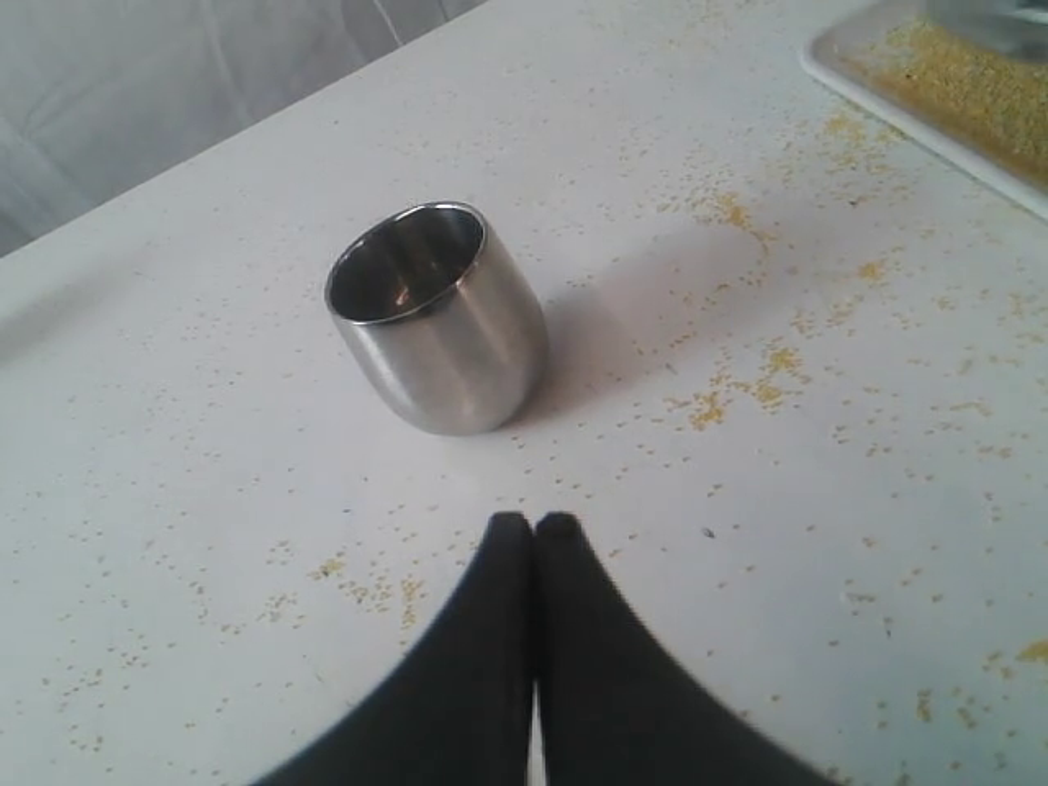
The width across the small steel cup near column 434, row 310 works out to seven centimetres.
Comparing the white tray and the small steel cup near column 434, row 310, the more distant object is the white tray.
